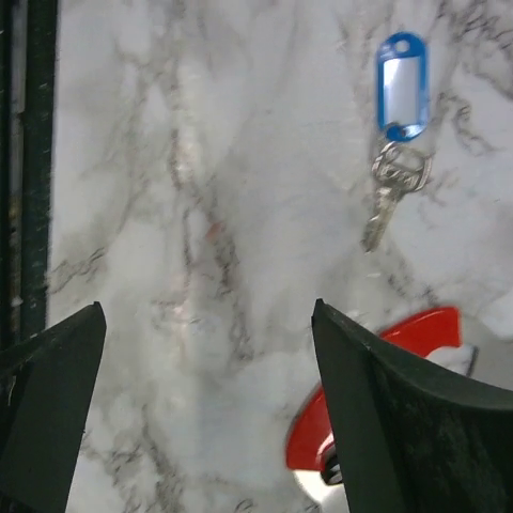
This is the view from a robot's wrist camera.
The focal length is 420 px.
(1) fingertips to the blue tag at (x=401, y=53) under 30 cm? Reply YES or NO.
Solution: YES
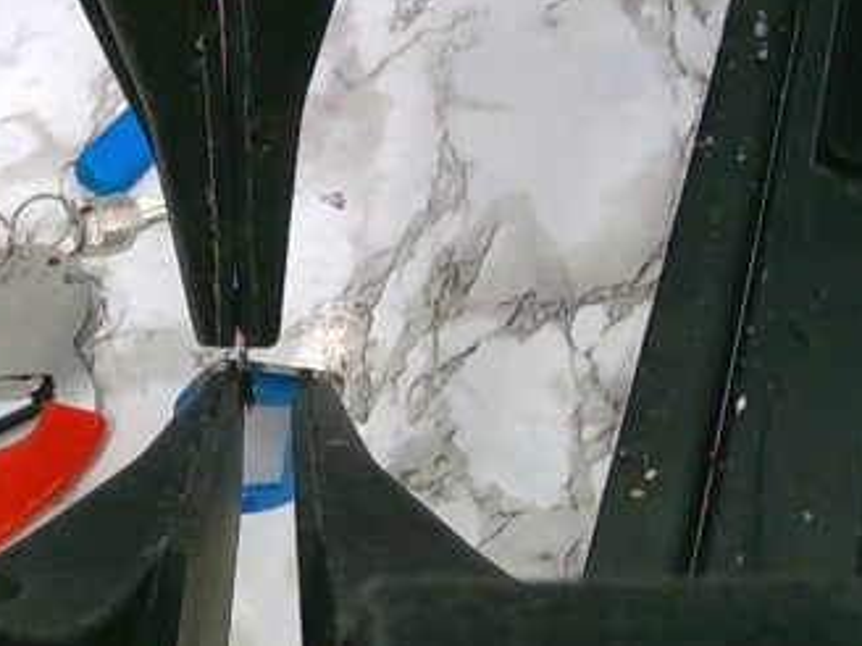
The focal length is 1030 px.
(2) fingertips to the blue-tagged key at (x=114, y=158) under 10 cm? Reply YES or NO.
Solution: NO
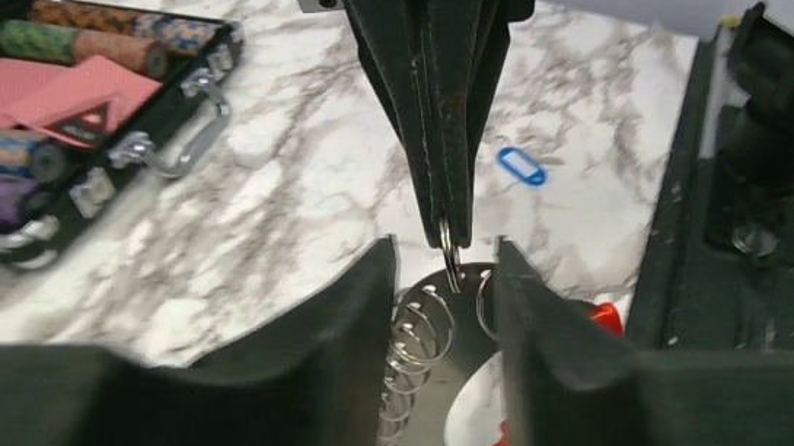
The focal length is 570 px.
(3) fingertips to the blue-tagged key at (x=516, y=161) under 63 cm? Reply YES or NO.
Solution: YES
